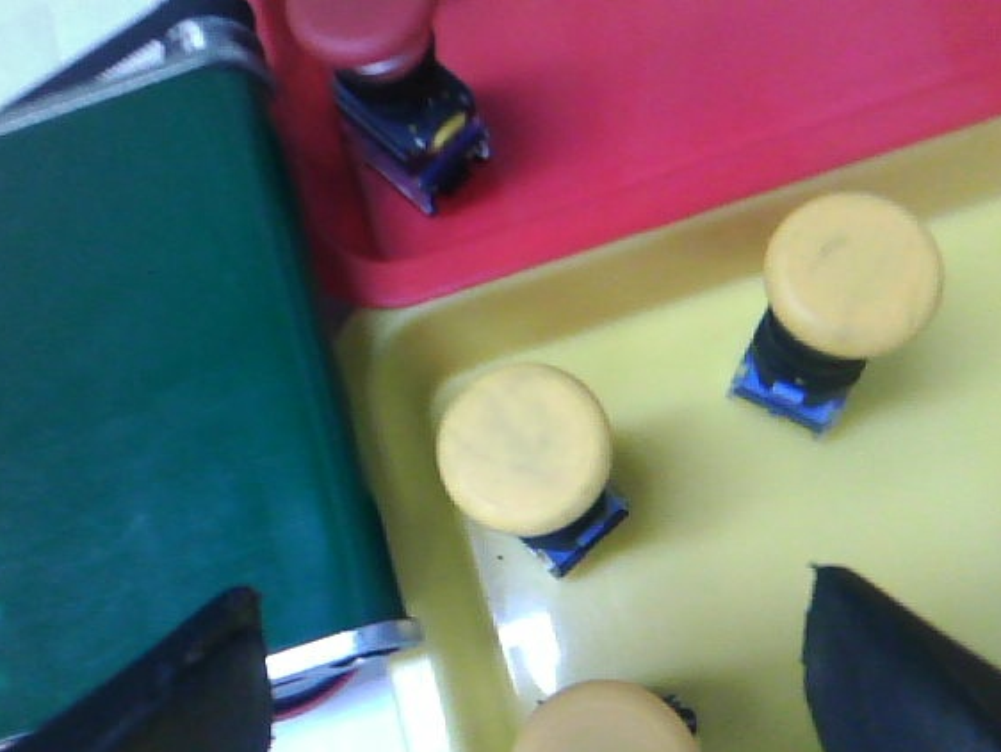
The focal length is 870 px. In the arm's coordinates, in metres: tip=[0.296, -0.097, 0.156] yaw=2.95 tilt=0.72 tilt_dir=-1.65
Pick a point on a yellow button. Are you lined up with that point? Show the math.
Yellow button: at (855, 269)
Where the gripper would land if lowered vertically: (580, 675)
Error right in the picture ≈ 0.064 m
Error up in the picture ≈ 0.084 m
Picture right, in the arm's axes = (cos(yaw), sin(yaw)) = (cos(2.95), sin(2.95)) = (-0.982, 0.190)
Picture up, in the arm's axes = (-sin(yaw), cos(yaw)) = (-0.190, -0.982)
Move = error right · picture right + error up · picture up = 0.064 · (-0.982, 0.190) + 0.084 · (-0.190, -0.982) = (-0.079, -0.070) m
Target = tip + move = (0.296, -0.097) + (-0.079, -0.070) = (0.217, -0.167) m
Distance to move = √((-0.079)² + (-0.070)²) = 0.106 m
Lined up (within 0.02 m)? 0.106 ≥ 0.02, so no
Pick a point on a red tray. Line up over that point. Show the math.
Red tray: at (636, 113)
Where the gripper would land if lowered vertically: (580, 675)
Error right in the picture ≈ 0.022 m
Error up in the picture ≈ 0.180 m
Picture right, in the arm's axes = (cos(yaw), sin(yaw)) = (cos(2.95), sin(2.95)) = (-0.982, 0.190)
Picture up, in the arm's axes = (-sin(yaw), cos(yaw)) = (-0.190, -0.982)
Move = error right · picture right + error up · picture up = 0.022 · (-0.982, 0.190) + 0.180 · (-0.190, -0.982) = (-0.056, -0.173) m
Target = tip + move = (0.296, -0.097) + (-0.056, -0.173) = (0.240, -0.270) m
Distance to move = √((-0.056)² + (-0.173)²) = 0.182 m
Lined up already (within 0.02 m)? 0.182 ≥ 0.02, so no
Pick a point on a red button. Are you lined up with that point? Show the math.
Red button: at (380, 34)
Where the gripper would land if lowered vertically: (580, 675)
Error right in the picture ≈ -0.042 m
Error up in the picture ≈ 0.151 m
Picture right, in the arm's axes = (cos(yaw), sin(yaw)) = (cos(2.95), sin(2.95)) = (-0.982, 0.190)
Picture up, in the arm's axes = (-sin(yaw), cos(yaw)) = (-0.190, -0.982)
Move = error right · picture right + error up · picture up = -0.042 · (-0.982, 0.190) + 0.151 · (-0.190, -0.982) = (0.013, -0.156) m
Target = tip + move = (0.296, -0.097) + (0.013, -0.156) = (0.309, -0.253) m
Distance to move = √(0.013² + (-0.156)²) = 0.157 m
Lined up (within 0.02 m)? 0.157 ≥ 0.02, so no
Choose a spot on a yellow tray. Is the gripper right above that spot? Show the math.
Yellow tray: at (953, 487)
Where the gripper would land if lowered vertically: (580, 675)
Error right in the picture ≈ 0.103 m
Error up in the picture ≈ 0.054 m
Picture right, in the arm's axes = (cos(yaw), sin(yaw)) = (cos(2.95), sin(2.95)) = (-0.982, 0.190)
Picture up, in the arm's axes = (-sin(yaw), cos(yaw)) = (-0.190, -0.982)
Move = error right · picture right + error up · picture up = 0.103 · (-0.982, 0.190) + 0.054 · (-0.190, -0.982) = (-0.111, -0.033) m
Target = tip + move = (0.296, -0.097) + (-0.111, -0.033) = (0.185, -0.130) m
Distance to move = √((-0.111)² + (-0.033)²) = 0.116 m
Lined up (within 0.02 m)? 0.116 ≥ 0.02, so no
